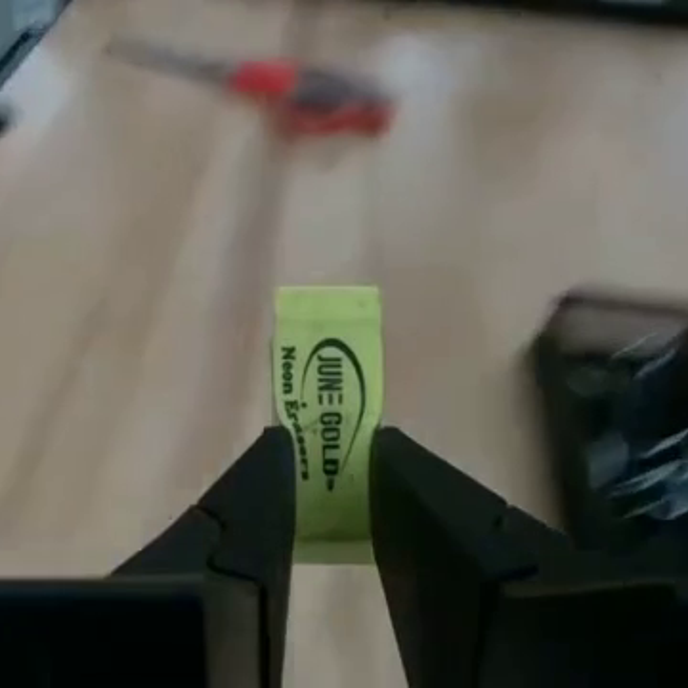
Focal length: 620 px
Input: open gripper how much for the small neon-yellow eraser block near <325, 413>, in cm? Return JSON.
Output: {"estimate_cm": 1.6}
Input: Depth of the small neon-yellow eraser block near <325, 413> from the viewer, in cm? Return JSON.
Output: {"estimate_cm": 10.1}
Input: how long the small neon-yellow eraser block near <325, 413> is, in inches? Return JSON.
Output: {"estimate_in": 1.8}
